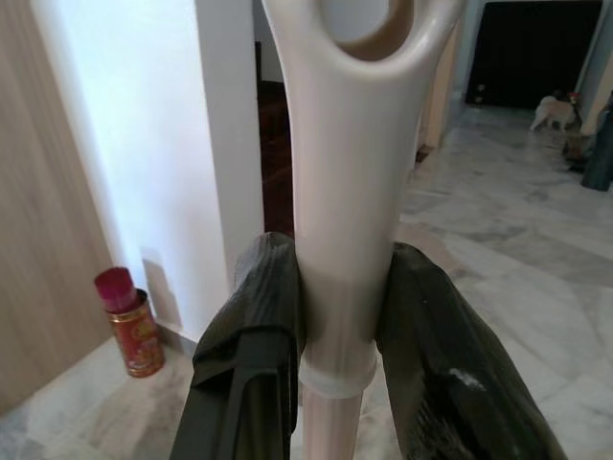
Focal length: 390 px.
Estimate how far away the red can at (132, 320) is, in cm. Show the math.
Physical size ≈ 9.5 cm
Edge pixels: (112, 328), (151, 314)
Size in the image = √((151 − 112)² + (328 − 314)²) = 41 px
Depth = focal length × physical size ÷ size in the image = 390 × 9.5 ÷ 41 = 90.4 cm
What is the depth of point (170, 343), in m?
1.077
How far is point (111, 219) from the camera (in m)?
0.990
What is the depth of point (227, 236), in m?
0.795
